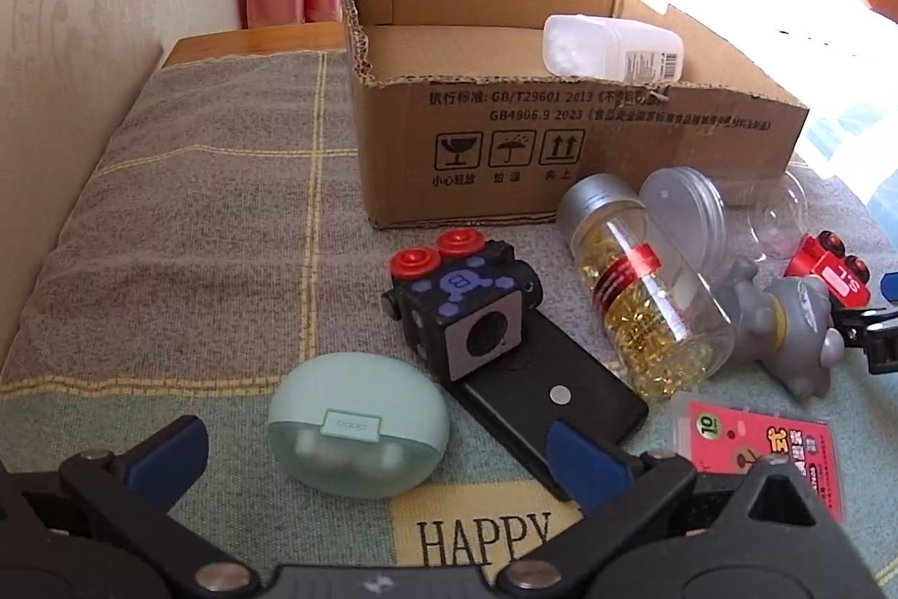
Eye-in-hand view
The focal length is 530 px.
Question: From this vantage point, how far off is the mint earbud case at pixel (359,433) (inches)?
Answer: 6.2 in.

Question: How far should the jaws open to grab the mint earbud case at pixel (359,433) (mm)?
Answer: 58 mm.

